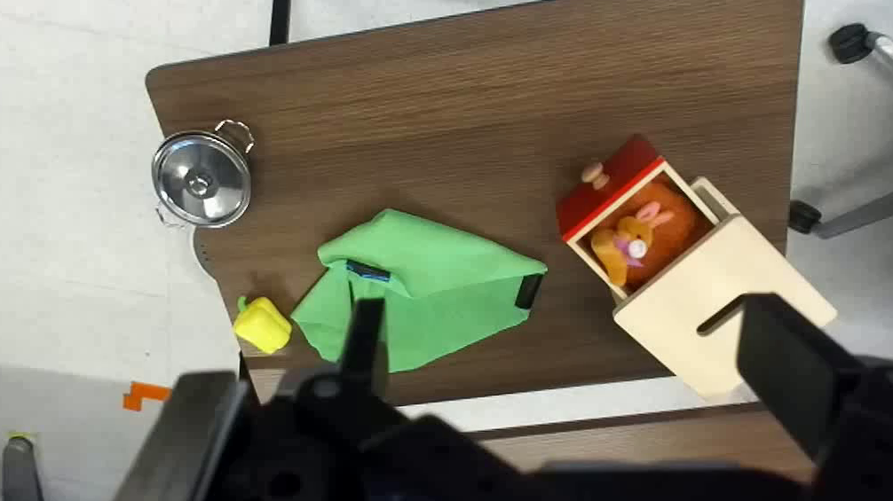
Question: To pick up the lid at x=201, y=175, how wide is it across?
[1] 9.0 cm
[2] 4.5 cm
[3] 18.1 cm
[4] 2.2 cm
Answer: 1

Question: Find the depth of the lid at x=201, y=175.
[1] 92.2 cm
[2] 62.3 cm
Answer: 2

